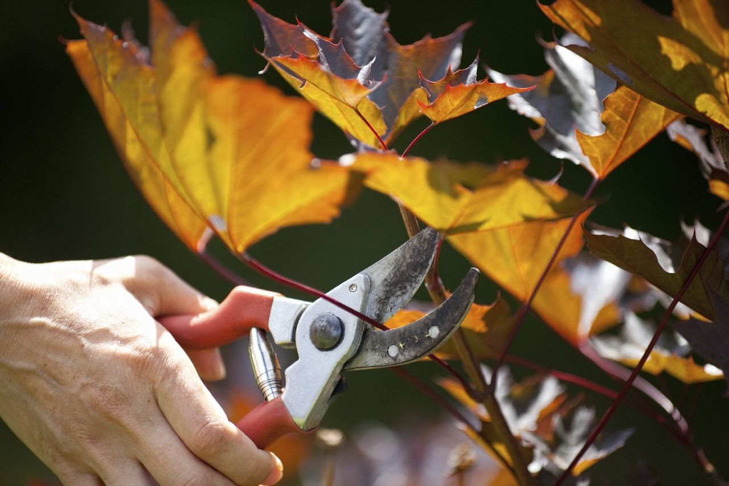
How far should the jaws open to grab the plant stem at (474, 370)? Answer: The width of the plant stem at (474, 370) is 0.6cm.
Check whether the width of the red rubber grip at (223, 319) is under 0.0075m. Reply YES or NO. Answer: NO
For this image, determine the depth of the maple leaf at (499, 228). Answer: The range from the camera to the maple leaf at (499, 228) is 41.7cm.
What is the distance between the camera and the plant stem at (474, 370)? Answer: The distance from the camera to the plant stem at (474, 370) is 48.5cm.
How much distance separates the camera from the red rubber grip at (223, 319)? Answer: Seen from the camera, the red rubber grip at (223, 319) lies at a depth of 54.4cm.
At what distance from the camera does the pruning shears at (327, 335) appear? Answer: The distance between the lens and the pruning shears at (327, 335) is 51.1cm.
